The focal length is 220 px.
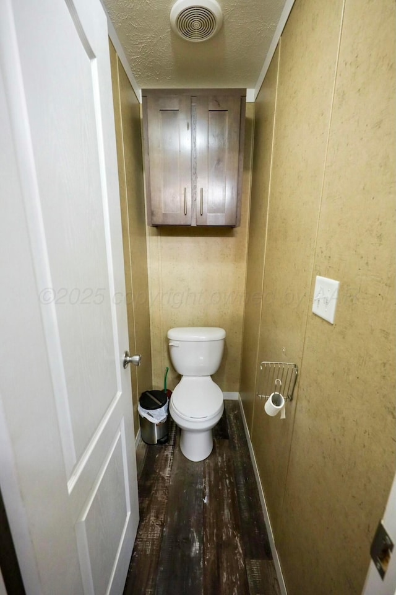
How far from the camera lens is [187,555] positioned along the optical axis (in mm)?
1032

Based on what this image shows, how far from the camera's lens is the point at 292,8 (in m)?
0.89

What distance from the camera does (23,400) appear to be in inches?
14.8

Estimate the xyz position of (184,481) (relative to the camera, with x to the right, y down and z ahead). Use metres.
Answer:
(-0.09, 1.13, 1.36)

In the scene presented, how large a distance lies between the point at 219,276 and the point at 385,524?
156cm

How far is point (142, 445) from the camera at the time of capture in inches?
63.2

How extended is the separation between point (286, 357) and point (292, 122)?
0.96 m

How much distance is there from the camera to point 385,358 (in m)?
0.44

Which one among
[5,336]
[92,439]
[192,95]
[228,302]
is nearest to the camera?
[5,336]

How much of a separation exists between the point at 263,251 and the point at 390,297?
2.97 ft

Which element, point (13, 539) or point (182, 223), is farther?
point (182, 223)

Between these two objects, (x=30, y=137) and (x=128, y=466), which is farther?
(x=128, y=466)

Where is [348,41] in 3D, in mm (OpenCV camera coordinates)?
(378, -641, 555)

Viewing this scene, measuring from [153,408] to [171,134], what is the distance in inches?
70.4

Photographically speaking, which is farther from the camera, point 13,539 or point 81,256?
point 81,256

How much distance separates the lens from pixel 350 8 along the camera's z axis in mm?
546

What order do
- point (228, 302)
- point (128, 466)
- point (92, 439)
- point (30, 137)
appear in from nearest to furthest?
point (30, 137) < point (92, 439) < point (128, 466) < point (228, 302)

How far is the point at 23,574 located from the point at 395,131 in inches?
42.1

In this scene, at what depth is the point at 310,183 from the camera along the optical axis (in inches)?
29.7

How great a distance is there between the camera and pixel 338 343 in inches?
23.2

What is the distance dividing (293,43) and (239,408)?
7.42ft

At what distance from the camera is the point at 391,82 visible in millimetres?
430

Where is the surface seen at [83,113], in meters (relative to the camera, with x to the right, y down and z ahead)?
(-0.31, -0.50, 0.60)
